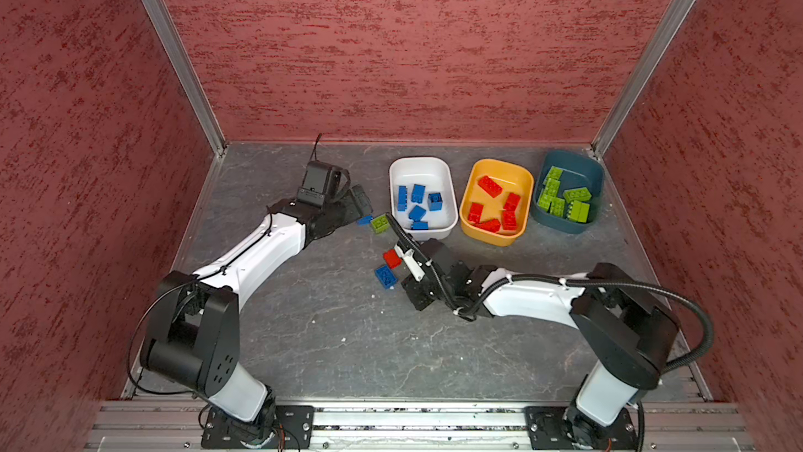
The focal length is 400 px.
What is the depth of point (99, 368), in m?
0.767
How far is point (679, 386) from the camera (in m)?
0.814
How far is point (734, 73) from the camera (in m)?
0.791
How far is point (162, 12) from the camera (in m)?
0.924
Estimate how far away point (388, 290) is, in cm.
93.5
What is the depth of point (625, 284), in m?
0.502
